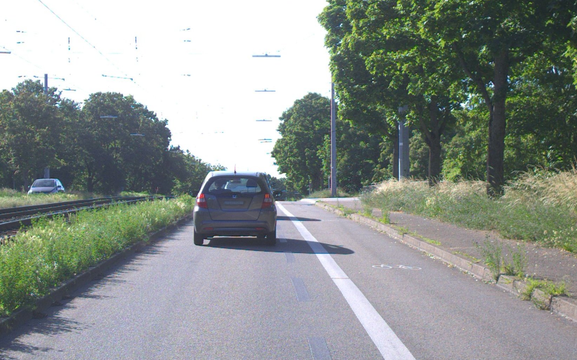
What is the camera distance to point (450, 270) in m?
18.7

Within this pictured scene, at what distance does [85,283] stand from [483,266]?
6.44 metres

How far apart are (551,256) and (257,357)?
416 inches

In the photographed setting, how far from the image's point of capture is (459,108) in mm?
45125

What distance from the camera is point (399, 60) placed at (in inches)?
1389

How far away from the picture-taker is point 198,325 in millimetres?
11555

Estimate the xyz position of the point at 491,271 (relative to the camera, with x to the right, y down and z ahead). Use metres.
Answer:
(2.96, 1.32, 17.67)

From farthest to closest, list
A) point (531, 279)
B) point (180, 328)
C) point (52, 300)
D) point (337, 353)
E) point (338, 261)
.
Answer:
point (338, 261) > point (531, 279) > point (52, 300) > point (180, 328) > point (337, 353)

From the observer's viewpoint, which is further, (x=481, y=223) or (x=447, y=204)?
(x=447, y=204)

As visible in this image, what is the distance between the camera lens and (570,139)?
44.7 meters

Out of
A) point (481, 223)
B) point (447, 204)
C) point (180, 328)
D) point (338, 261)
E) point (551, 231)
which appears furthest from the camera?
point (447, 204)

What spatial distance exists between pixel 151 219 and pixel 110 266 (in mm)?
8319

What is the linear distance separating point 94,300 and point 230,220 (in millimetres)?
9560

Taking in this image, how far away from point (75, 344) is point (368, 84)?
114ft

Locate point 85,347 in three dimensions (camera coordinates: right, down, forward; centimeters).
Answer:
(-170, 140, 1007)

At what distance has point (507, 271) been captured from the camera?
54.6 feet

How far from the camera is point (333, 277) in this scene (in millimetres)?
16715

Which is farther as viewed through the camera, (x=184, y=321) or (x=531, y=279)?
(x=531, y=279)

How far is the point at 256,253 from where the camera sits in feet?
69.5

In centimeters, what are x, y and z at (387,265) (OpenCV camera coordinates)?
(156, 135, 1910)

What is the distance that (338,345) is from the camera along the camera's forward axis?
1020 cm

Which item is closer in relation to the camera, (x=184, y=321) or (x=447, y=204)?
(x=184, y=321)

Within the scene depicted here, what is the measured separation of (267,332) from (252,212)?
12231 millimetres
